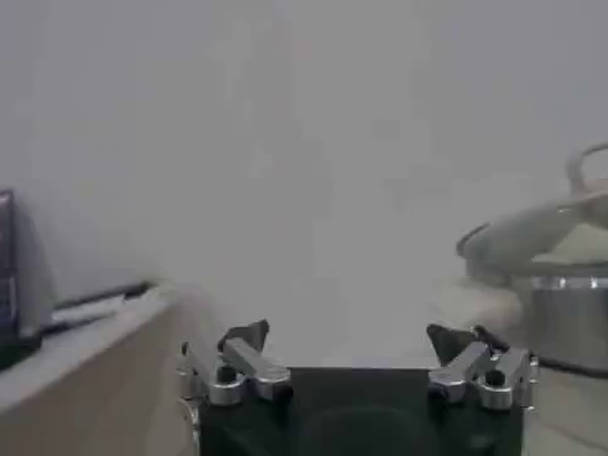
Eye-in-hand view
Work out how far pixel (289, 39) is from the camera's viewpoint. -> approx. 57.7 centimetres
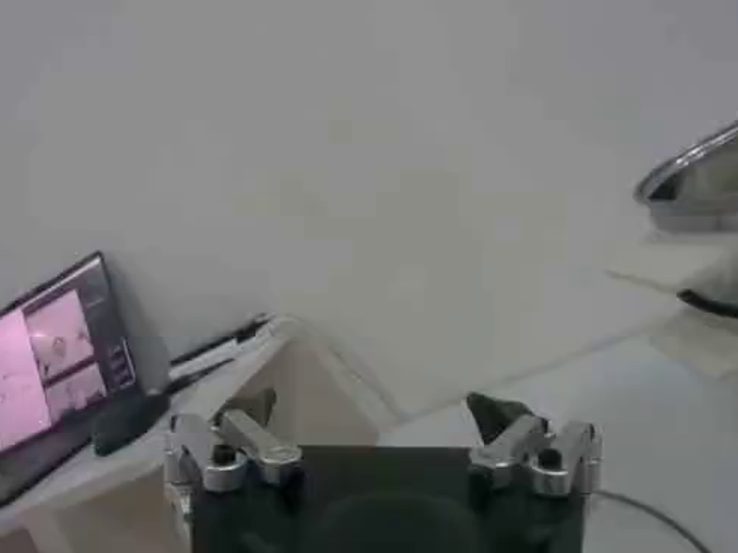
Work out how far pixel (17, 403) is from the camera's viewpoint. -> approx. 84.7 centimetres
